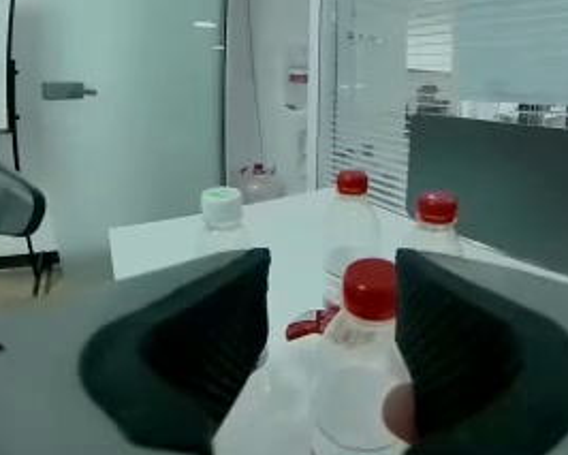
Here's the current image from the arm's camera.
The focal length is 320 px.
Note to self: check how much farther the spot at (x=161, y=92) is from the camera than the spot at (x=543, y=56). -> 1075 millimetres.
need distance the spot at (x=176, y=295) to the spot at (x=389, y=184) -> 795 millimetres.
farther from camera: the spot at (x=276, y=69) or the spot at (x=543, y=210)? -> The spot at (x=276, y=69).
